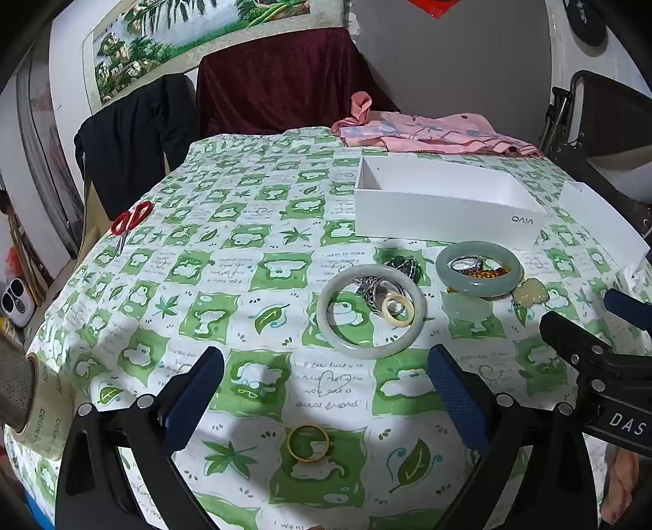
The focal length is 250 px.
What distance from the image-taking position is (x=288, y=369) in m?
0.136

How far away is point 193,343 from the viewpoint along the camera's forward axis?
0.151 metres

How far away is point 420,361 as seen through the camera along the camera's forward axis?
0.433ft

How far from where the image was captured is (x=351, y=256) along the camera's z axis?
20.1 centimetres

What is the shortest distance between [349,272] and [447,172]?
0.169 meters

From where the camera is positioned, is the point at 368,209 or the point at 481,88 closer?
the point at 368,209

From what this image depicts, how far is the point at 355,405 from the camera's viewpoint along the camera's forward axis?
4.63 inches

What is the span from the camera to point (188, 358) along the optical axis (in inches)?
5.61

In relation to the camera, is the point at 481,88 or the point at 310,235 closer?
the point at 310,235

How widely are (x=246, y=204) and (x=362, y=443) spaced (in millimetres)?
273

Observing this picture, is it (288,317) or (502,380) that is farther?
(288,317)

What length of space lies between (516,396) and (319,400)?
0.115 meters

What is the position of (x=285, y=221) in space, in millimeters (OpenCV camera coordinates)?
(-42, -57, 247)

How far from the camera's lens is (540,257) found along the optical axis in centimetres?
18.1

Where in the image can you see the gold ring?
(308,442)

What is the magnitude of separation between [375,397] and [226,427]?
8.3cm

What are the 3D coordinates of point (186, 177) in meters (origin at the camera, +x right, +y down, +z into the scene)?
(-0.278, -0.200, 0.412)

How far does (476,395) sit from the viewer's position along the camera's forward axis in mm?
66
